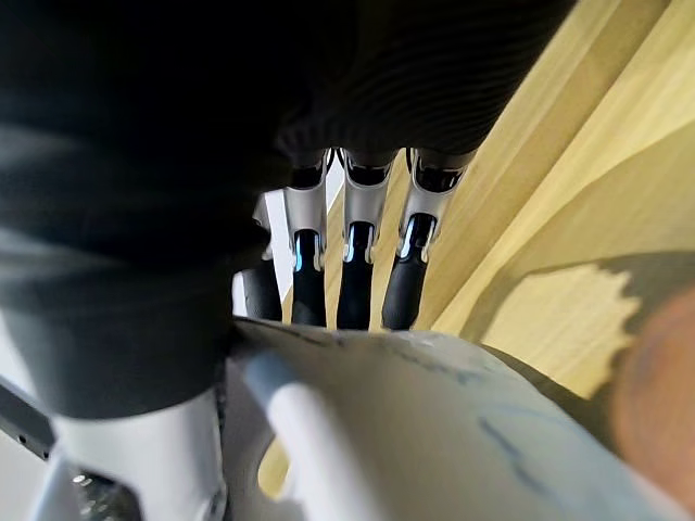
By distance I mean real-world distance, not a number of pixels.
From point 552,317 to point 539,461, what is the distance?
0.141ft

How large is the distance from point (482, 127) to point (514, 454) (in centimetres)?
6.9

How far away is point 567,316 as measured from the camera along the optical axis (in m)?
0.085

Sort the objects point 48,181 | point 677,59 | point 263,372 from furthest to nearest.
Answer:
point 677,59, point 263,372, point 48,181

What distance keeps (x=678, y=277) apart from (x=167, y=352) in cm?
9.2

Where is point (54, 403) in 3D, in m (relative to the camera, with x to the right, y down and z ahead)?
(-0.044, 0.020, 0.051)

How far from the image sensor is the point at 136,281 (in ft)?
0.150

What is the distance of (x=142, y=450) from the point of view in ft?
0.182

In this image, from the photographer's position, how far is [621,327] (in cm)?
6.9

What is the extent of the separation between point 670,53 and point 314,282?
0.129m

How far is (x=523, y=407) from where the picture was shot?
73mm

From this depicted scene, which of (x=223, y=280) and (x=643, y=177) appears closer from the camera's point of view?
(x=223, y=280)

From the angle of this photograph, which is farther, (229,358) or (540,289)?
(540,289)

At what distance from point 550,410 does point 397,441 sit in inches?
1.68

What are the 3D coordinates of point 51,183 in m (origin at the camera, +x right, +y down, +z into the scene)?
(-0.034, -0.011, 0.039)

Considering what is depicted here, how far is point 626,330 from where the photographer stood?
68mm

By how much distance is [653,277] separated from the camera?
6.6 cm

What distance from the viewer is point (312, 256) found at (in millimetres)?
138

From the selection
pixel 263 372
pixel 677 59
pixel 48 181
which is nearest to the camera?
pixel 48 181

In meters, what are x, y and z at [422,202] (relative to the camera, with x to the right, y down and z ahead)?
(0.032, -0.027, 0.122)

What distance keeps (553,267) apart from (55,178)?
0.114 metres

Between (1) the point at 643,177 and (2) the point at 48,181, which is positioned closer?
(2) the point at 48,181

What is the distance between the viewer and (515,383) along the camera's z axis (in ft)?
0.273
